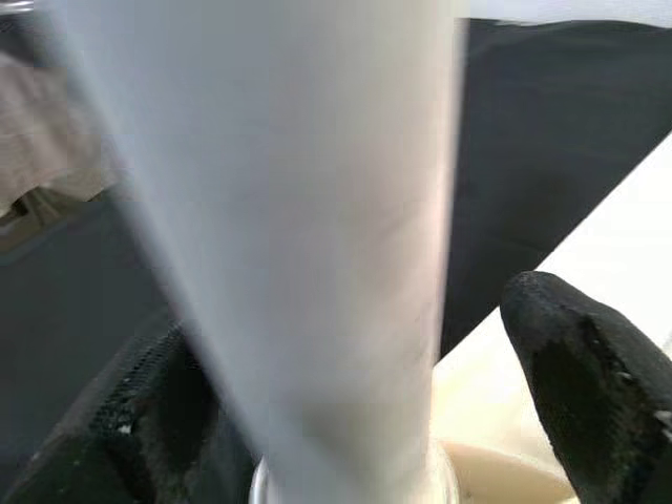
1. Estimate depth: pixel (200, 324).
6.8 centimetres
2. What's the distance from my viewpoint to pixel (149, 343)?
7.3 centimetres
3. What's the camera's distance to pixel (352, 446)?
7.5 centimetres
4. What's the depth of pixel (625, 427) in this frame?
6.1 centimetres
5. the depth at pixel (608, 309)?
7.5 centimetres
